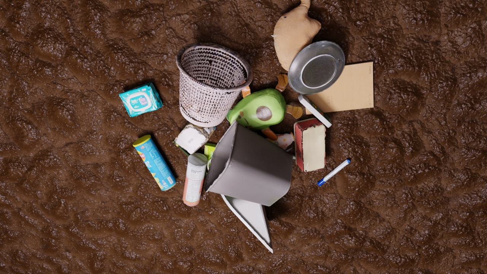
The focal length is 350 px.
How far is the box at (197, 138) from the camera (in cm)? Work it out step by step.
Opposite edges: (209, 127), (187, 155)
Actual span parallel to the image plane ≈ 12.0 cm
Span in the image = sqrt((209 - 187)^2 + (155 - 127)^2) = 36 px
Depth = focal length * actual span / span in the image = 350 * 12.0 / 36 = 116.7 cm
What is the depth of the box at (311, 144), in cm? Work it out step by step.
Opposite edges: (308, 118), (312, 170)
Actual span parallel to the image plane ≈ 17.2 cm
Span in the image = sqrt((312 - 308)^2 + (170 - 118)^2) = 52 px
Depth = focal length * actual span / span in the image = 350 * 17.2 / 52 = 115.8 cm
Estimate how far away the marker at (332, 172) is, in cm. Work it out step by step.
Opposite edges: (317, 185), (350, 159)
Actual span parallel to the image plane ≈ 14.6 cm
Span in the image = sqrt((350 - 317)^2 + (185 - 159)^2) = 42 px
Depth = focal length * actual span / span in the image = 350 * 14.6 / 42 = 121.7 cm
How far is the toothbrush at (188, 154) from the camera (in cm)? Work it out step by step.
Opposite edges: (173, 140), (207, 172)
Actual span parallel to the image plane ≈ 17.5 cm
Span in the image = sqrt((207 - 173)^2 + (172 - 140)^2) = 47 px
Depth = focal length * actual span / span in the image = 350 * 17.5 / 47 = 130.3 cm
